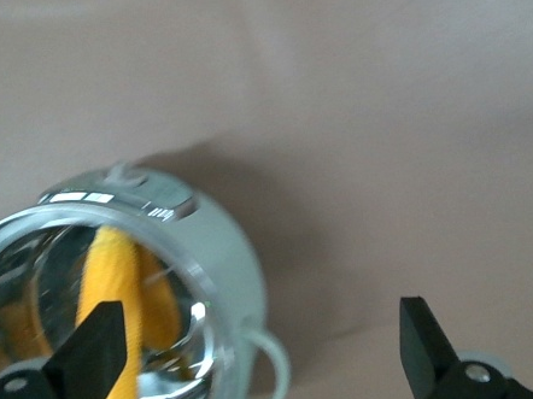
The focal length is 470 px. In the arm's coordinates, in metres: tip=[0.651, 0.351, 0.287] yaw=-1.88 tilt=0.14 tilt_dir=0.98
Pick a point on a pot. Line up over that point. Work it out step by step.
Pot: pixel (224, 262)
Spot straight below the gripper: (321, 175)
Offset right in the image ~ -0.071 m
Offset up in the image ~ -0.055 m
Image right, in the arm's axes = (cos(yaw), sin(yaw)) = (cos(-1.88), sin(-1.88)) = (-0.304, -0.953)
Image up, in the arm's axes = (-sin(yaw), cos(yaw)) = (0.953, -0.304)
Move = offset right * image right + offset up * image up = -0.071 * (-0.304, -0.953) + (-0.055) * (0.953, -0.304) = (-0.031, 0.084) m
Goal = tip + move = (0.651, 0.351) + (-0.031, 0.084) = (0.620, 0.435) m
Length of the move = sqrt((-0.031)**2 + 0.084**2) = 0.090 m
Already lined up (within 0.02 m)? 0.090 >= 0.02, so no
